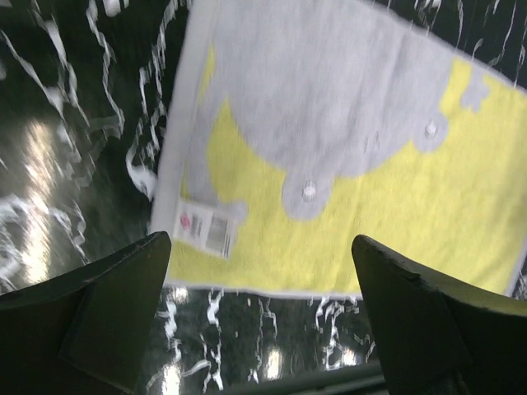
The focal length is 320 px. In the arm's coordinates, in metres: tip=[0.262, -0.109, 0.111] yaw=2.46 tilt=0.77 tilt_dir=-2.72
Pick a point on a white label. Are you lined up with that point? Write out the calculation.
White label: at (203, 226)
Spot straight below the gripper: (217, 208)
Gap right in the image ~ -0.008 m
Gap up in the image ~ -0.012 m
Image right, in the arm's axes = (cos(yaw), sin(yaw)) = (cos(2.46), sin(2.46)) = (-0.777, 0.630)
Image up, in the arm's axes = (-sin(yaw), cos(yaw)) = (-0.630, -0.777)
Move = gap right * image right + gap up * image up = -0.008 * (-0.777, 0.630) + (-0.012) * (-0.630, -0.777) = (0.014, 0.004) m
New position = tip + move = (0.262, -0.109) + (0.014, 0.004) = (0.276, -0.105) m
Length of the move = sqrt(0.014**2 + 0.004**2) = 0.015 m
Lined up (within 0.02 m)? 0.015 < 0.02, so yes
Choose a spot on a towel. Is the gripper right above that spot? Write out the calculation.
Towel: at (339, 125)
Spot straight below the gripper: (217, 208)
Gap right in the image ~ 0.110 m
Gap up in the image ~ 0.057 m
Image right, in the arm's axes = (cos(yaw), sin(yaw)) = (cos(2.46), sin(2.46)) = (-0.777, 0.630)
Image up, in the arm's axes = (-sin(yaw), cos(yaw)) = (-0.630, -0.777)
Move = gap right * image right + gap up * image up = 0.110 * (-0.777, 0.630) + 0.057 * (-0.630, -0.777) = (-0.121, 0.025) m
New position = tip + move = (0.262, -0.109) + (-0.121, 0.025) = (0.141, -0.084) m
Length of the move = sqrt((-0.121)**2 + 0.025**2) = 0.124 m
Lined up (within 0.02 m)? 0.124 >= 0.02, so no
